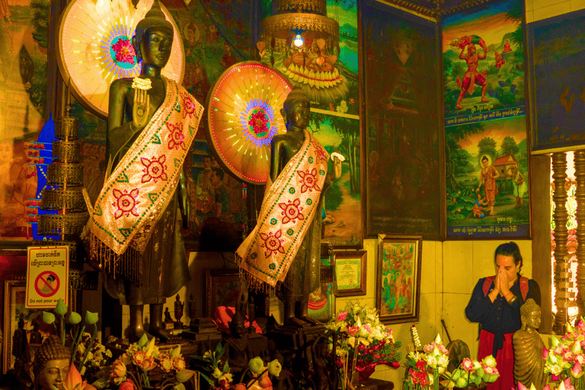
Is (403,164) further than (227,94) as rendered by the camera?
Yes

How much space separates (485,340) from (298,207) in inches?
145

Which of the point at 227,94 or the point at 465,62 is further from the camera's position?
the point at 465,62

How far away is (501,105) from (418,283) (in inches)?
92.4

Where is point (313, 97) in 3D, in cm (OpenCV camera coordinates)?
(22, -102, 686)

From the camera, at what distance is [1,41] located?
475 cm

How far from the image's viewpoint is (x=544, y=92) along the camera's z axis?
7414mm

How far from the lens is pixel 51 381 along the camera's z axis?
9.48 feet

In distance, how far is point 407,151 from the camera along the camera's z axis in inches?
308

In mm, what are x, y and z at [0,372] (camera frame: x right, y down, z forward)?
(-1976, 1198, 4402)

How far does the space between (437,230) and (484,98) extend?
1707mm

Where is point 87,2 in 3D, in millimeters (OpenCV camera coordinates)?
(-1565, -1466, 4961)

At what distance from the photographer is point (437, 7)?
8.40 metres

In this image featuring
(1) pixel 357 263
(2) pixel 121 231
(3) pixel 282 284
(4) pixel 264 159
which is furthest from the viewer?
(1) pixel 357 263

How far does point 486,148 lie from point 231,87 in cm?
363

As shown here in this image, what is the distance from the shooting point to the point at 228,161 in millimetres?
5582

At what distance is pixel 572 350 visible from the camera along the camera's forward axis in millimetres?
5141

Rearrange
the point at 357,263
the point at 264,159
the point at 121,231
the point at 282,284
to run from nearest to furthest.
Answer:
the point at 121,231, the point at 282,284, the point at 264,159, the point at 357,263

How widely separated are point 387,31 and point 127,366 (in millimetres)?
5526

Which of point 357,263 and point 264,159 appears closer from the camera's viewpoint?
point 264,159

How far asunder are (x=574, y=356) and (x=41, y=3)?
4.94 metres

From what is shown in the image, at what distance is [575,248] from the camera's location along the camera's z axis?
712cm

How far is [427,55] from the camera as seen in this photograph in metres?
8.23
